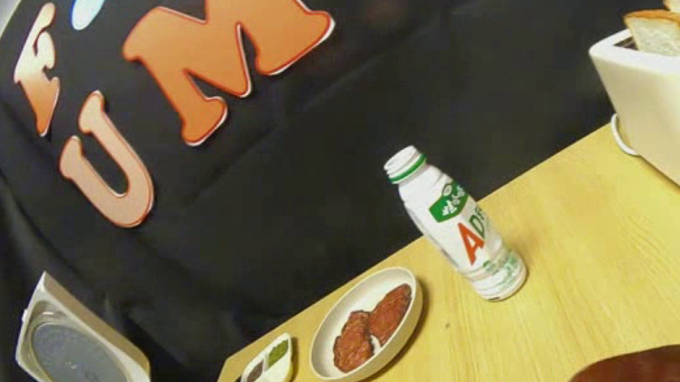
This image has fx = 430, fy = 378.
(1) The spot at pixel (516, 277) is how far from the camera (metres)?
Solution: 0.407 metres
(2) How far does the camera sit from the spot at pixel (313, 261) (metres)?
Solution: 0.924 metres
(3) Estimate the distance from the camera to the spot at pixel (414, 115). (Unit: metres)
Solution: 0.725 metres
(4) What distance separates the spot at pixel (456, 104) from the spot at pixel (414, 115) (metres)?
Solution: 0.077 metres
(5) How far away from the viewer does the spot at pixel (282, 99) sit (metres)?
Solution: 0.772 metres
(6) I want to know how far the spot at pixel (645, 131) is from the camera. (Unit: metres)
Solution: 0.333 metres
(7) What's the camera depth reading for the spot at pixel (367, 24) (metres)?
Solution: 0.673 metres
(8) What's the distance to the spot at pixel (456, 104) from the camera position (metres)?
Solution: 0.693 metres
